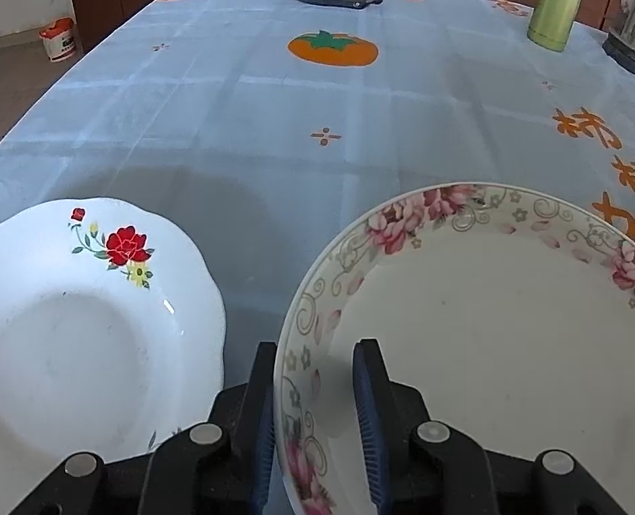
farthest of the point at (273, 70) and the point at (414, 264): the point at (273, 70)
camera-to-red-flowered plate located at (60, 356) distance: 0.166 meters
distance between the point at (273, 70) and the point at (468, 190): 0.246 meters
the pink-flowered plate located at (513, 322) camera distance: 0.149 meters
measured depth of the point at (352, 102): 0.307 meters
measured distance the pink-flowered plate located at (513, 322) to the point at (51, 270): 0.220 meters
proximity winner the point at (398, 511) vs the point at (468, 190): the point at (398, 511)
